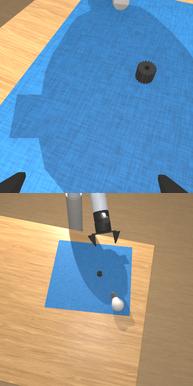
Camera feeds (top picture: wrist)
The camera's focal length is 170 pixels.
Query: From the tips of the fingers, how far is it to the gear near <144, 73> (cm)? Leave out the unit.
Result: 13.0
